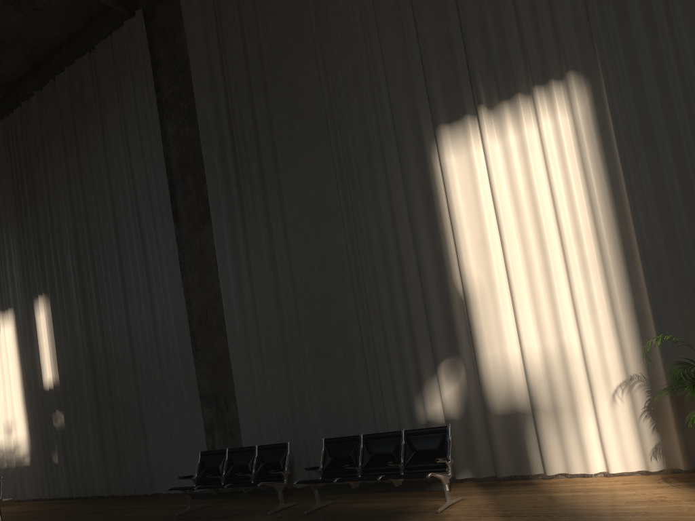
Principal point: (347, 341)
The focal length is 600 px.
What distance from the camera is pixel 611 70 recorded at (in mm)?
6325

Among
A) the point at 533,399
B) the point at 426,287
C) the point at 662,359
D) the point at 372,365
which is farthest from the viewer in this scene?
the point at 372,365

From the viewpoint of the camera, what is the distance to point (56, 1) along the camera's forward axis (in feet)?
36.4

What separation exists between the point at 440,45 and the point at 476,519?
18.5 feet

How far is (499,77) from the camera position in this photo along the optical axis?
6.98m

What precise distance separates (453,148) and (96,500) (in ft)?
31.5

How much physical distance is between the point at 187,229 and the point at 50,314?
4471mm

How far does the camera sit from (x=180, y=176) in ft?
34.2

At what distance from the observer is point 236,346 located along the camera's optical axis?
376 inches

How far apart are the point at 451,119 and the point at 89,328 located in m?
8.24

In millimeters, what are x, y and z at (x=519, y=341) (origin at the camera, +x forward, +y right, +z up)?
(6970, 2010, -5)

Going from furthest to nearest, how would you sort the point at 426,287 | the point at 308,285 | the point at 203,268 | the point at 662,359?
the point at 203,268 > the point at 308,285 > the point at 426,287 > the point at 662,359

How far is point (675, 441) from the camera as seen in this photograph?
603cm

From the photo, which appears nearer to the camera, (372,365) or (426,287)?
(426,287)

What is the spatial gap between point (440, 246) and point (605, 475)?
3.28 meters

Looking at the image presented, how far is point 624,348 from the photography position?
6.27m

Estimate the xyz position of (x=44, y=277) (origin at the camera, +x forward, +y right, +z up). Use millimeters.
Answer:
(12766, -6486, 1356)

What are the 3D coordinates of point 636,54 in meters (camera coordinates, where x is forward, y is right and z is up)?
(6.15, 2.98, 2.96)

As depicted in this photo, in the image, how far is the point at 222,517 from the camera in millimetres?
7835

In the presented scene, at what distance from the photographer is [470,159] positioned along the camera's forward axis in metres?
7.21

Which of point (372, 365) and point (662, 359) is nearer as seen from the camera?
point (662, 359)

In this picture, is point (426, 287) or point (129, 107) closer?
point (426, 287)

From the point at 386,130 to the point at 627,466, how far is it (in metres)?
5.03
